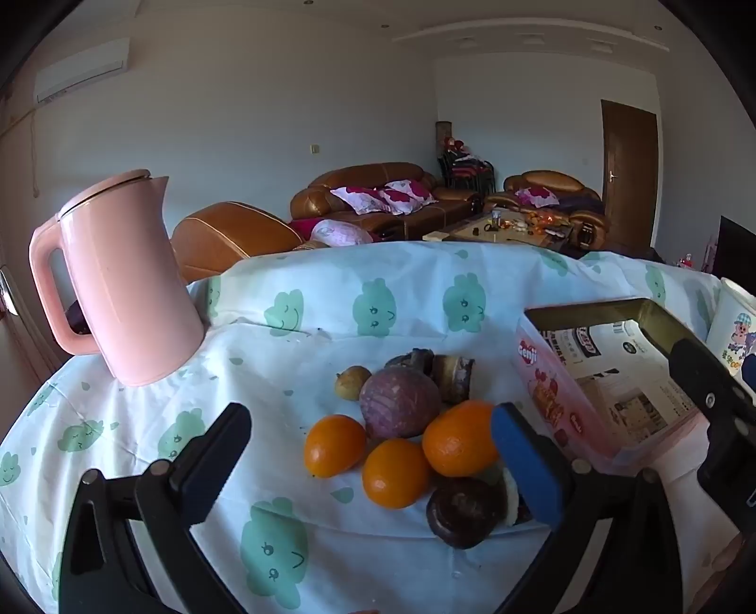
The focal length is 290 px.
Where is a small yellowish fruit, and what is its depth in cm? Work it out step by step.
Location: (352, 382)
Endpoints: (342, 398), (359, 365)
Apparent size = √((359 - 342)² + (398 - 365)²) = 37 px
Real size ≈ 2.7 cm
Depth = focal length · real size / apparent size = 290 · 2.7 / 37 = 21.2 cm
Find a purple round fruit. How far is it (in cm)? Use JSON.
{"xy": [399, 408], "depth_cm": 15.5}
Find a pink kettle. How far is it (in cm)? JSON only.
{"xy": [127, 283], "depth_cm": 21.0}
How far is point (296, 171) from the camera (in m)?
2.391
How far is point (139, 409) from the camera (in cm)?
20.8
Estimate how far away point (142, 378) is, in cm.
23.8
